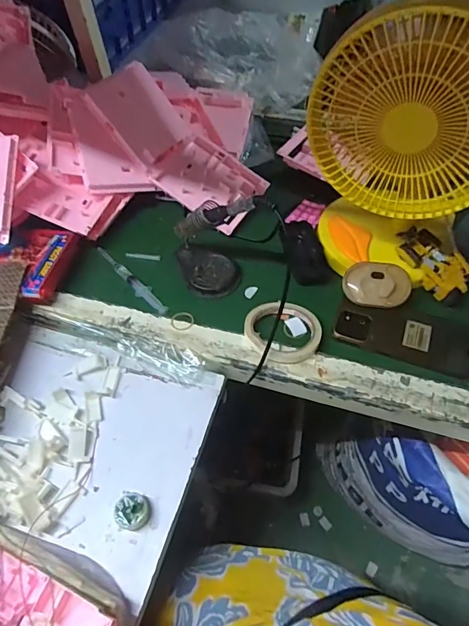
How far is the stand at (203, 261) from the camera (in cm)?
56.5
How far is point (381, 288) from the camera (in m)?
0.543
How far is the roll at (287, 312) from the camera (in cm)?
52.9
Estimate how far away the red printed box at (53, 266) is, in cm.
59.2
